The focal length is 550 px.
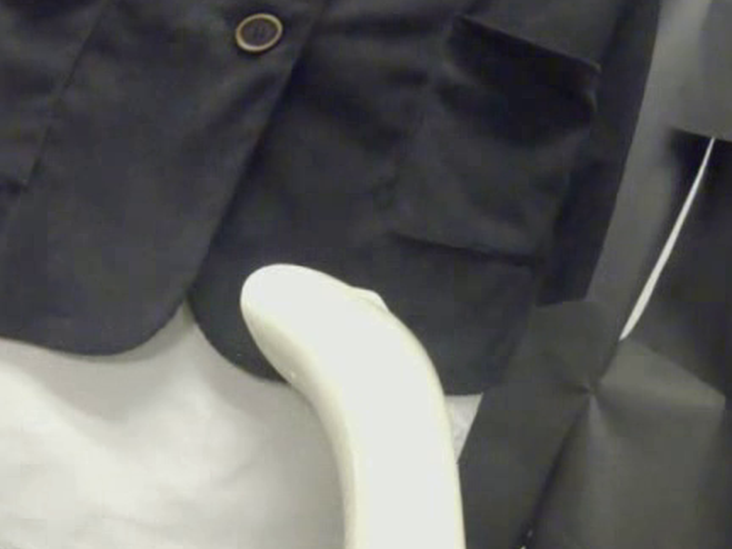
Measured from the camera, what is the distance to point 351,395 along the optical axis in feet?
0.441

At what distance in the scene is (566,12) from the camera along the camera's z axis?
28.9 cm

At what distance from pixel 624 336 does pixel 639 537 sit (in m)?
0.412

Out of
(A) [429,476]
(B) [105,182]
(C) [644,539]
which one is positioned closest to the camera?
(A) [429,476]

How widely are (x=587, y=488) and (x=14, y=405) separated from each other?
0.902 m

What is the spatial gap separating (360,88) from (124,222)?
140mm

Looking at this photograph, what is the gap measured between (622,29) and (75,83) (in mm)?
361

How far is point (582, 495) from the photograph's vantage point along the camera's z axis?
839 millimetres

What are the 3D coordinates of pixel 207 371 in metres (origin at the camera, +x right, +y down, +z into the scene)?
(-0.087, 0.057, 0.286)

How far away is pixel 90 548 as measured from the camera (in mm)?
286

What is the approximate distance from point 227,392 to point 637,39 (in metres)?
0.406

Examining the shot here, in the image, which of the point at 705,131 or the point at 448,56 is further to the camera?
the point at 705,131

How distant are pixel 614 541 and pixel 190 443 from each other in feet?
2.622

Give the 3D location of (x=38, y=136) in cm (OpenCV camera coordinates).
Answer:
(-17.1, -9.6, 24.1)

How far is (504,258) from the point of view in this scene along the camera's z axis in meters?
0.316

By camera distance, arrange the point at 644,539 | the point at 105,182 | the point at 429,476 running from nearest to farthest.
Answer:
the point at 429,476 → the point at 105,182 → the point at 644,539

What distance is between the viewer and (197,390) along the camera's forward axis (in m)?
0.286

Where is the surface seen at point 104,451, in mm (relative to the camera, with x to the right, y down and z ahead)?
(-156, 108, 277)

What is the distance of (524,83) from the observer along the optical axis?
0.286 meters

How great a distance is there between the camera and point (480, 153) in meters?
0.294

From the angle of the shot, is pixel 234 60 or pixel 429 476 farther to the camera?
pixel 234 60

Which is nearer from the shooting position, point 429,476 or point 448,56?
point 429,476

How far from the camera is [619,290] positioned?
87.8 cm
